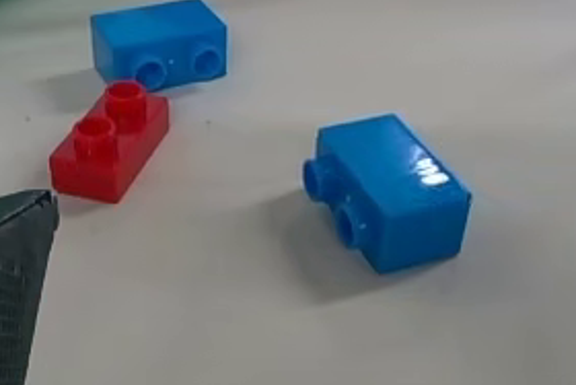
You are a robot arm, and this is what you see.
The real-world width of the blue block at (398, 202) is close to 2.6 centimetres.
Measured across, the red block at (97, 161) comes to 1.7 centimetres.
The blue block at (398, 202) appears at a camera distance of 15.8 centimetres.
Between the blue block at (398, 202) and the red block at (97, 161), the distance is 6.5 centimetres.
